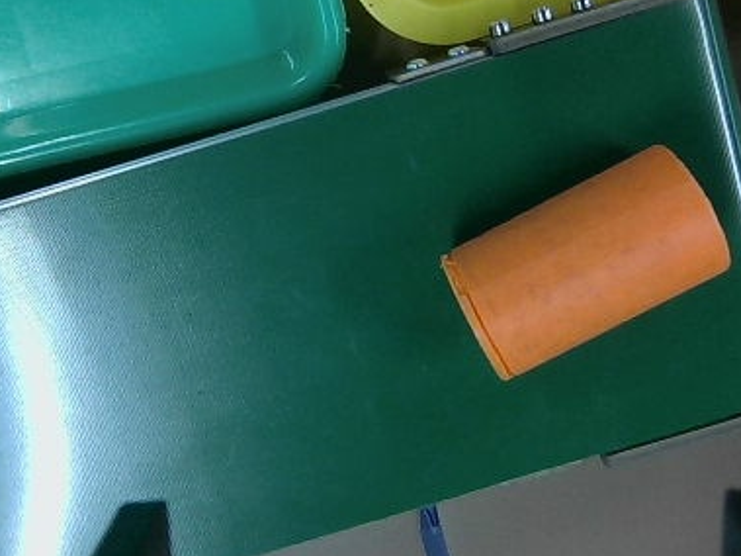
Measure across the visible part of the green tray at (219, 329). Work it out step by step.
True span: about 14.8 cm
Opposite edges: (176, 150), (291, 543)
Span in pixels = sqrt((291 - 176)^2 + (543 - 150)^2) = 409 px
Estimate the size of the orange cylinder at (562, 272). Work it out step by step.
True span: about 8.5 cm
Opposite edges: (467, 320), (707, 200)
Span in pixels = sqrt((707 - 467)^2 + (320 - 200)^2) = 268 px
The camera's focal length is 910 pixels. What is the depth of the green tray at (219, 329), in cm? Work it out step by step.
Depth = focal length * true span / span in pixels = 910 * 14.8 / 409 = 32.9 cm
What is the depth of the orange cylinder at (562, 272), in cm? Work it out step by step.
Depth = focal length * true span / span in pixels = 910 * 8.5 / 268 = 28.9 cm
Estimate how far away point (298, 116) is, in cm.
30.5
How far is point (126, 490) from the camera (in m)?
0.324
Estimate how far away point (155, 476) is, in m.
0.324
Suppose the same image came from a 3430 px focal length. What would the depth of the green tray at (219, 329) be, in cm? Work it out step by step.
Depth = focal length * true span / span in pixels = 3430 * 14.8 / 409 = 124.1 cm
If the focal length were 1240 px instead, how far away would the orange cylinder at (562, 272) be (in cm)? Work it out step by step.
Depth = focal length * true span / span in pixels = 1240 * 8.5 / 268 = 39.3 cm
